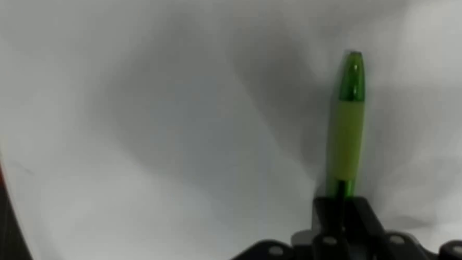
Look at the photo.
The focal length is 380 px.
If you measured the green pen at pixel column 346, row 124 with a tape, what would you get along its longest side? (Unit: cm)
Roughly 5.7 cm.
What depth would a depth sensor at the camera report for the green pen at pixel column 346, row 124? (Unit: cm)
Roughly 14.6 cm.
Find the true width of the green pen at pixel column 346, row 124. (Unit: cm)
Roughly 1.2 cm.
